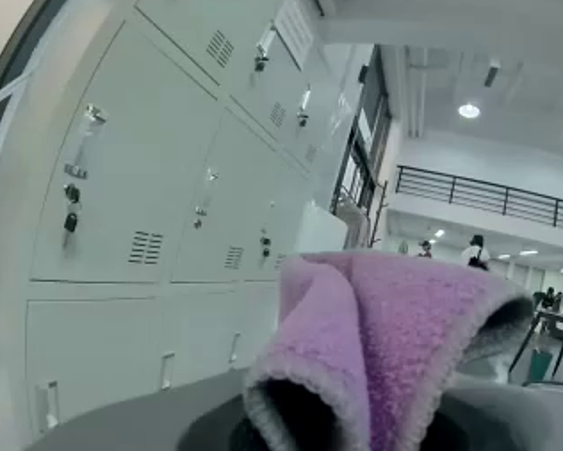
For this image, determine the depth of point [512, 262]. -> Looks like 423.6 cm.
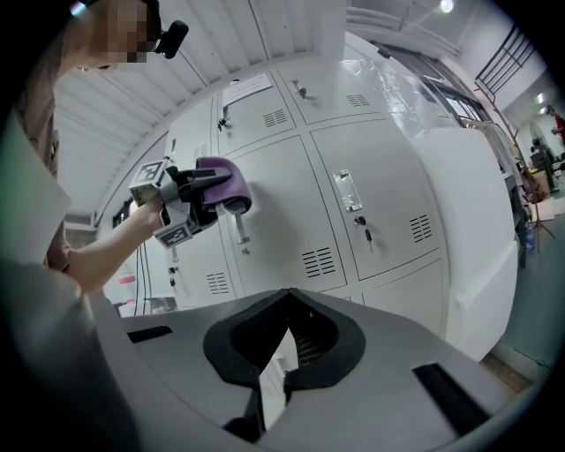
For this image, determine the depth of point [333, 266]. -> Looks like 29.3 cm.
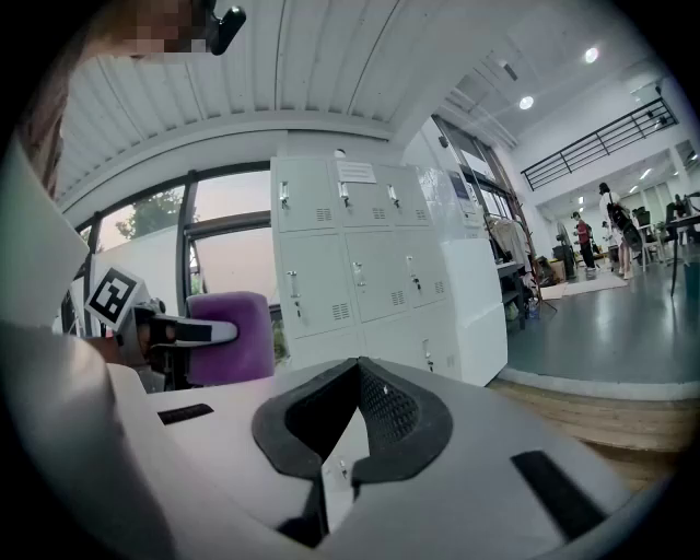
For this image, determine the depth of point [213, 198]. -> Looks like 113.4 cm.
